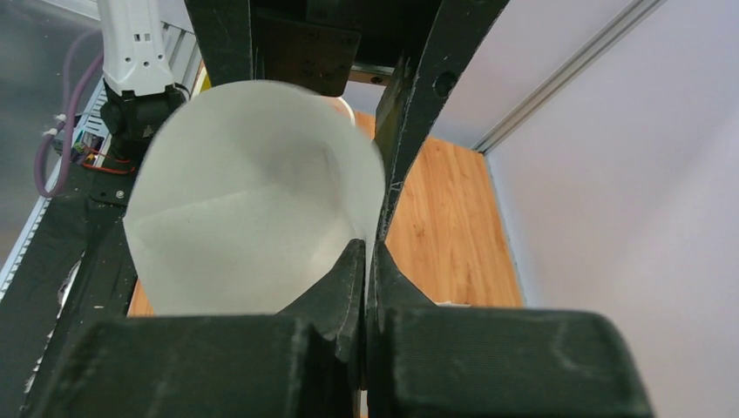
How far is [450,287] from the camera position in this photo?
71.7 centimetres

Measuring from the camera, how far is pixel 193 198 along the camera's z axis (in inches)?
5.44

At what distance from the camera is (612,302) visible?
0.652m

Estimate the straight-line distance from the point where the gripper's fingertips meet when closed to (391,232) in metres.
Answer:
0.572

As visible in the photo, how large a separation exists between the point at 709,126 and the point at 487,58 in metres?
0.408

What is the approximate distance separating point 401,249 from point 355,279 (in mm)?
615

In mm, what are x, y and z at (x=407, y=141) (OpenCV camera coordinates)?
(16, -25, 142)

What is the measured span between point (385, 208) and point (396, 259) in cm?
54.8

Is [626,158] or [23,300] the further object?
[626,158]

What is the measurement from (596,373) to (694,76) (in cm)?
82.1

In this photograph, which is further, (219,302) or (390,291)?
(219,302)

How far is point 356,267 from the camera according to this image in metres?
0.111

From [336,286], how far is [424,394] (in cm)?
6.8

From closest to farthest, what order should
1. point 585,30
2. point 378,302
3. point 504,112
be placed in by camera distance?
point 378,302 < point 585,30 < point 504,112

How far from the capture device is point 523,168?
0.901 meters

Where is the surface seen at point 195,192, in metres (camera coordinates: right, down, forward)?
(-0.063, -0.005, 0.138)

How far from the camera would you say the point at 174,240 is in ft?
0.455

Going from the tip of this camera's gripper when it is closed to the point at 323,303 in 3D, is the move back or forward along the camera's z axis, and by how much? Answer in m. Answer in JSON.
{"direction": "back", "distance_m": 0.064}

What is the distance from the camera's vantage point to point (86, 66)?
1.952ft

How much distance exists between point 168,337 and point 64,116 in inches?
26.28

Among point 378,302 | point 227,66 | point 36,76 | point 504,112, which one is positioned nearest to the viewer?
point 378,302

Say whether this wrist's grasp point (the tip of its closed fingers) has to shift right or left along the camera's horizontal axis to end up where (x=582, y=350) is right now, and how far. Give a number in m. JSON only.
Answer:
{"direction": "right", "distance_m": 0.025}

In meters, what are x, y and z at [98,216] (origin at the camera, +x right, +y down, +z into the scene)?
(-0.354, 0.013, 0.491)

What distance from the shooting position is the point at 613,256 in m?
0.666

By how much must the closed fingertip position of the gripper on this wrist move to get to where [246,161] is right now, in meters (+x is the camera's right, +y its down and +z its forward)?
(-0.038, -0.035, -0.013)

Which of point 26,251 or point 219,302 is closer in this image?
point 219,302

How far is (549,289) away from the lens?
0.767 meters
